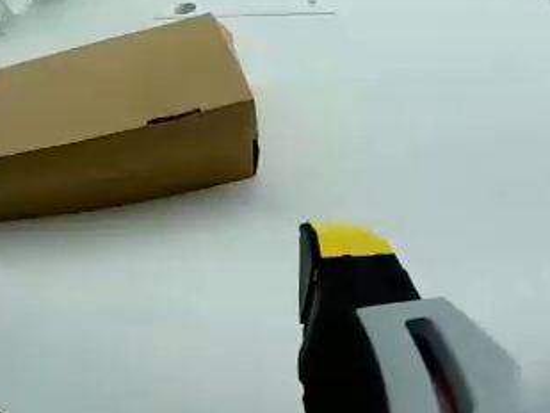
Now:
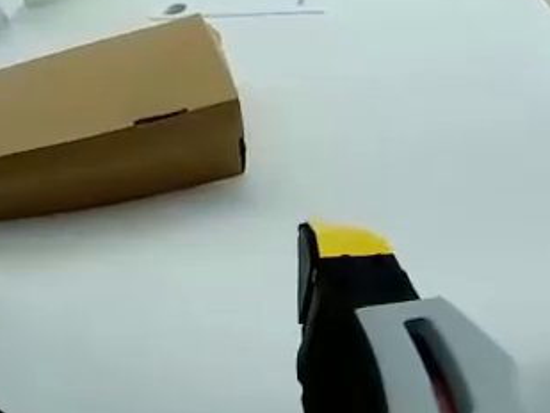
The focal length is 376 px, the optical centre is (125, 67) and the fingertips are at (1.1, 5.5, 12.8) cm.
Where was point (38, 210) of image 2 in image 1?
[44, 211]
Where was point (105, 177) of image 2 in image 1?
[114, 177]
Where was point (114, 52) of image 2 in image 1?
[124, 51]
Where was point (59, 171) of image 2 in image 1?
[67, 171]
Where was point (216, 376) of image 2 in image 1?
[223, 381]
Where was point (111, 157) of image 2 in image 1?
[120, 157]
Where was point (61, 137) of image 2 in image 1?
[70, 137]
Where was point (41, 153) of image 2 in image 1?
[49, 153]
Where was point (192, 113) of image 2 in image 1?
[205, 113]
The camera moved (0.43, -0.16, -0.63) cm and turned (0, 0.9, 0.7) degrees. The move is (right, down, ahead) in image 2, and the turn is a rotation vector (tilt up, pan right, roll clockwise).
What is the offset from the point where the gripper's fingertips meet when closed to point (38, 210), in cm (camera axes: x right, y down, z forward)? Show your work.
In image 1: (44, 211)
Lens distortion: too large to triangulate
Estimated depth: about 33.8 cm
Right of the camera: about -8.5 cm
Down from the camera: about 13.9 cm
From the fingertips = (right, down, depth) - fingertips = (-8.5, 13.9, 33.8) - (1.1, 5.5, 12.8) = (-9.6, 8.4, 21.0) cm
If I closed now, would that point be between the fingertips? no
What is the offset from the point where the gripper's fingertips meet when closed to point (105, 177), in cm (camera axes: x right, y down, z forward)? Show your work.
In image 1: (114, 177)
Lens distortion: small
With the camera's turn undone = (114, 177) rotated by (0, -0.9, -0.7) degrees = (109, 177)
Disparity in x = 109 - 105 = 4 px, too small to triangulate
Estimated depth: about 31.2 cm
Right of the camera: about -1.7 cm
Down from the camera: about 9.4 cm
From the fingertips = (right, down, depth) - fingertips = (-1.7, 9.4, 31.2) - (1.1, 5.5, 12.8) = (-2.8, 3.9, 18.4) cm
If I closed now, would that point be between the fingertips? no
